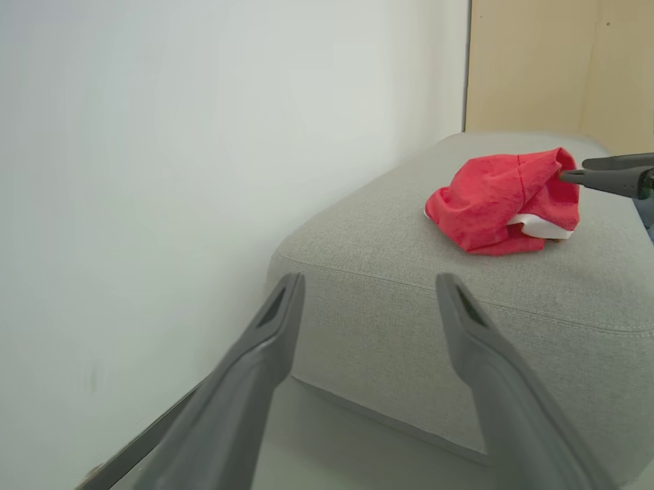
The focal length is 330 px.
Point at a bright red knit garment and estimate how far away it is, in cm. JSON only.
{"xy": [505, 206], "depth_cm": 37.0}
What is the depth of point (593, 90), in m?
1.629
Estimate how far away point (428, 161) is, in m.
0.806
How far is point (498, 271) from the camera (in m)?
0.387
